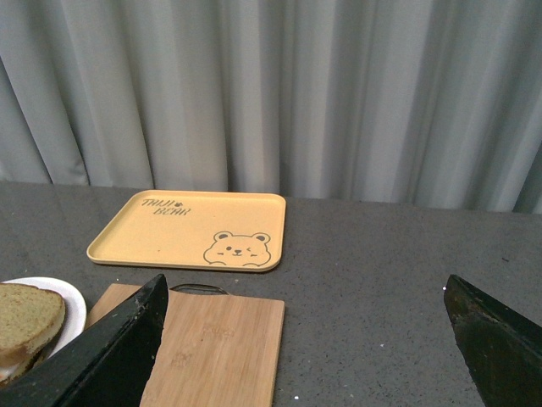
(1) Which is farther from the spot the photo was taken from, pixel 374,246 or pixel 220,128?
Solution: pixel 220,128
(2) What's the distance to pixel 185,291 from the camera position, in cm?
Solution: 47.4 cm
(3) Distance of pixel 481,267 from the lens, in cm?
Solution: 52.0 cm
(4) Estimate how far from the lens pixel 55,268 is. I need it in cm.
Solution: 52.3 cm
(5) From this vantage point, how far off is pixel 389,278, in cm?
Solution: 49.7 cm
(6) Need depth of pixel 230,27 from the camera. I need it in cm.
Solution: 57.4 cm
